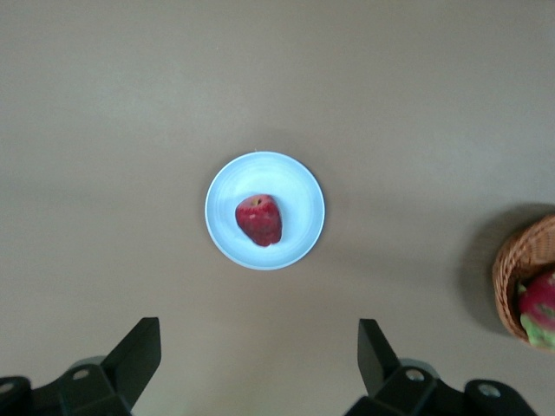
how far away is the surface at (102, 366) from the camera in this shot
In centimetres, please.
About 11.5 cm.
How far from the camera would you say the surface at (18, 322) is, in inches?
About 24.7 in.
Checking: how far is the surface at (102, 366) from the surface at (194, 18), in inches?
About 21.9 in.
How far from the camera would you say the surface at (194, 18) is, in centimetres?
About 53.2 cm.
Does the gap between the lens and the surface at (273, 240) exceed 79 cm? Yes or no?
No.
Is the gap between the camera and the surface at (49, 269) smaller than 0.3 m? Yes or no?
No.
